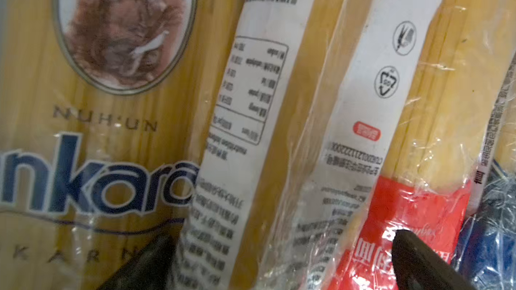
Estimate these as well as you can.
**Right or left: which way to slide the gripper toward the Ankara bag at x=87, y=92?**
Left.

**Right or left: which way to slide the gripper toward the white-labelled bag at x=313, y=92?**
Right.

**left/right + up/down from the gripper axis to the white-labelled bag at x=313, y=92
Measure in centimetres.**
Right by 1.0 cm, up by 5.7 cm.

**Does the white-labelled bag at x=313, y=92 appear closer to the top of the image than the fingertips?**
Yes.

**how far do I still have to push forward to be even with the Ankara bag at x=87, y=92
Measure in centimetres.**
1.0 cm.

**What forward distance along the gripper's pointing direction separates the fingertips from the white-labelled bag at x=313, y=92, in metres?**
0.011 m.

